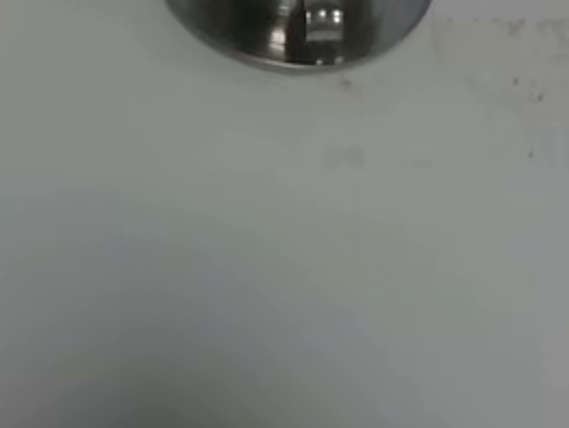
**Question:** How far is pixel (422, 311) from pixel (389, 137)? [mm] Roughly is fine.
**Answer:** 61 millimetres

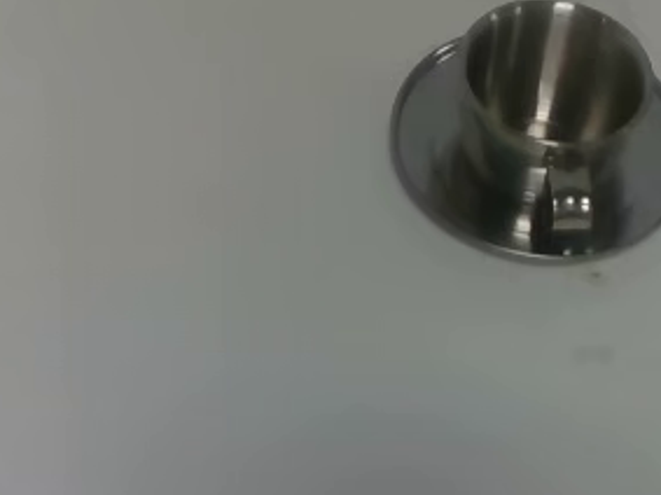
**Question:** How far is pixel (47, 225) from pixel (129, 358)? [mm] Roughly is fine.
**Answer:** 53 millimetres

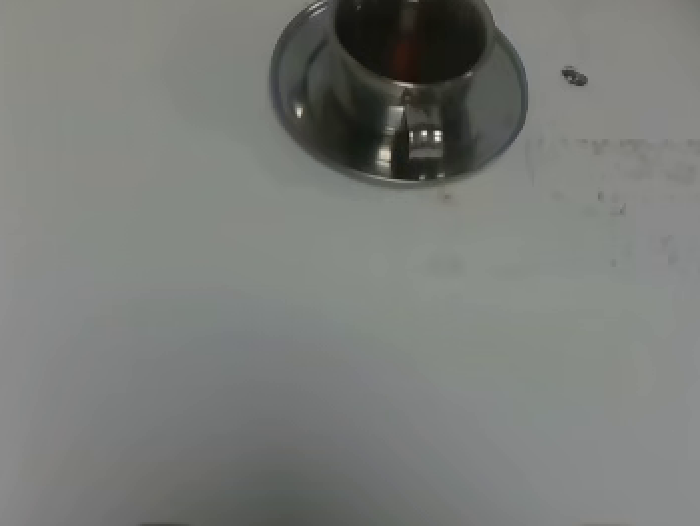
**Question:** How far is pixel (441, 36) from pixel (40, 395)? [mm] Roughly is fine.
**Answer:** 183 millimetres

